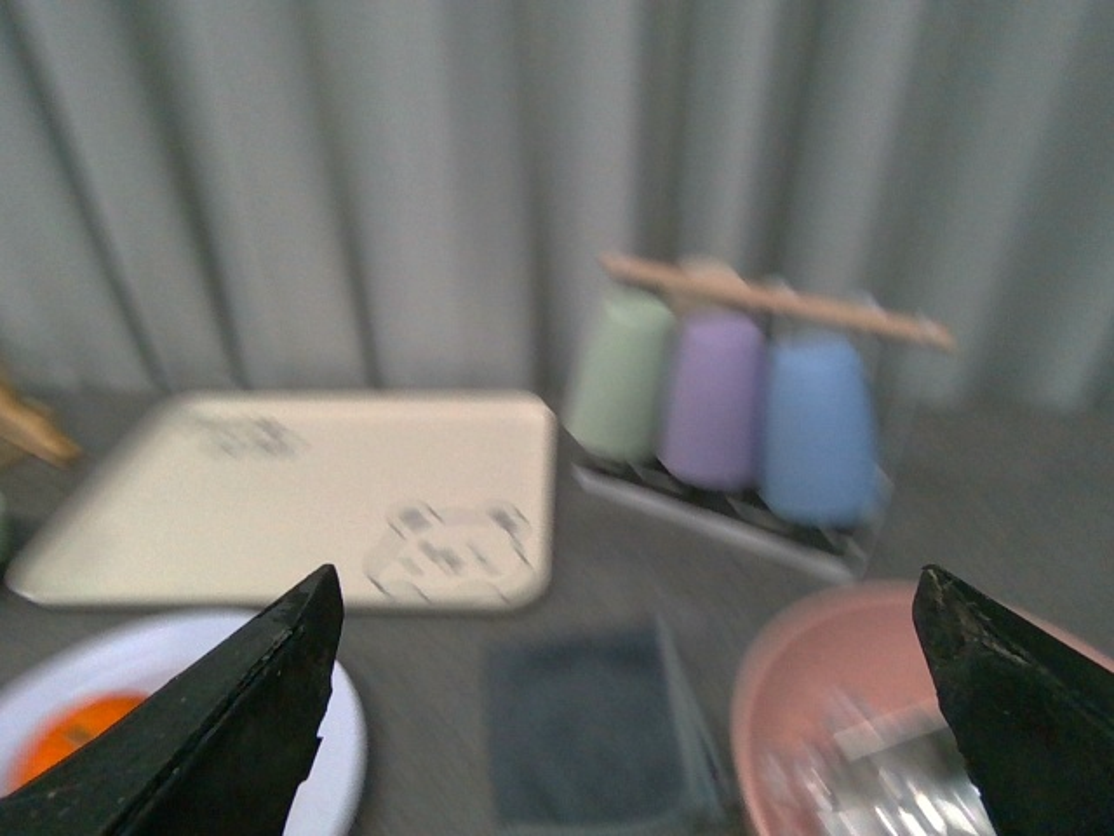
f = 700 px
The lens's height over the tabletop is 36.5 centimetres.
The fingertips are 29.1 centimetres off the tabletop.
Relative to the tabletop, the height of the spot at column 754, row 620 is 0.0 centimetres.
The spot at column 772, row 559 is 0.0 centimetres above the tabletop.
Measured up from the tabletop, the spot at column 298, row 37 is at 33.1 centimetres.
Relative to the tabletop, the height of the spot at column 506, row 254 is 14.8 centimetres.
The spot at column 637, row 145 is 24.4 centimetres above the tabletop.
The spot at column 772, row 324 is 15.3 centimetres above the tabletop.
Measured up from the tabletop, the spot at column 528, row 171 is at 22.0 centimetres.
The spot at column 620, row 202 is 19.5 centimetres above the tabletop.
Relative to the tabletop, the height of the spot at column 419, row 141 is 25.1 centimetres.
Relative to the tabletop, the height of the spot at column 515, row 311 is 9.0 centimetres.
